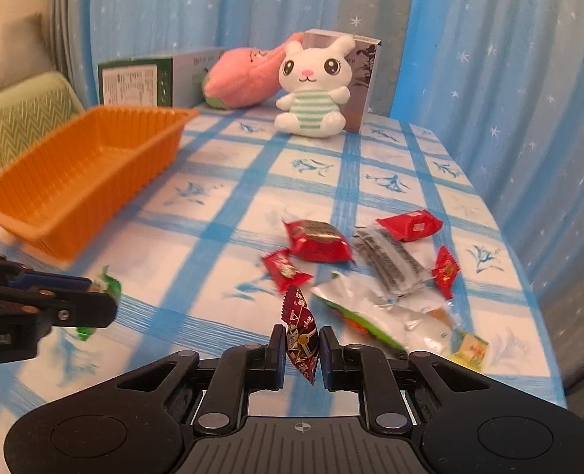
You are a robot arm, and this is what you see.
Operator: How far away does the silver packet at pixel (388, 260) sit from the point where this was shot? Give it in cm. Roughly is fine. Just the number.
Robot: 26
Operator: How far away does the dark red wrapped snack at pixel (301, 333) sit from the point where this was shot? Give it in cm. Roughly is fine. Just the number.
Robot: 13
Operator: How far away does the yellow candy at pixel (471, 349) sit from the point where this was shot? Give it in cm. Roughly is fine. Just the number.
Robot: 20
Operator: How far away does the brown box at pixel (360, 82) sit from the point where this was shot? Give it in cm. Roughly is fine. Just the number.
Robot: 49
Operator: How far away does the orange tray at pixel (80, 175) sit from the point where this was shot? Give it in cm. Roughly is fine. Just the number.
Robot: 35
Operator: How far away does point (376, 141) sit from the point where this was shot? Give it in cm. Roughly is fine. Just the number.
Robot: 53
